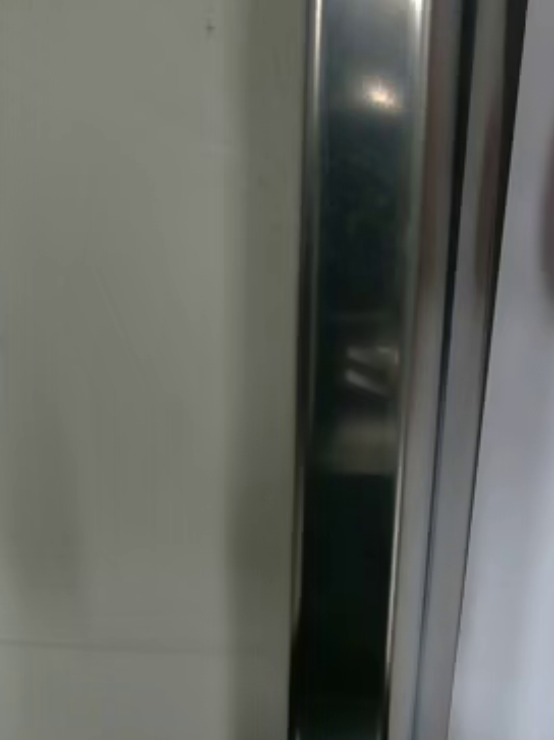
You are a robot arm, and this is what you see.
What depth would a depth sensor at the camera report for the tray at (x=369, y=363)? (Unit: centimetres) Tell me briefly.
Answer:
About 7.9 cm.
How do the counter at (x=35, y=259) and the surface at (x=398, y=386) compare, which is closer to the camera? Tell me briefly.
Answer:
The surface at (x=398, y=386), by the look of it.
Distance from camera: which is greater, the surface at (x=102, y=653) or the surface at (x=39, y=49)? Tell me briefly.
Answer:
Probably the surface at (x=102, y=653).
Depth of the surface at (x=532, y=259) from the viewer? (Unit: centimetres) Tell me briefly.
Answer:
Somewhere near 10.4 cm.
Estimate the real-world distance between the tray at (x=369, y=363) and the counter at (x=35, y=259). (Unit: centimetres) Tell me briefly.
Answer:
5.4 cm or so.
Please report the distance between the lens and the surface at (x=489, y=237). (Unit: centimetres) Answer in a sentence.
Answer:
It's roughly 9.9 cm from the lens.
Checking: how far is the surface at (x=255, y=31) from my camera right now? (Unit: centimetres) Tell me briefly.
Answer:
10.1 cm.
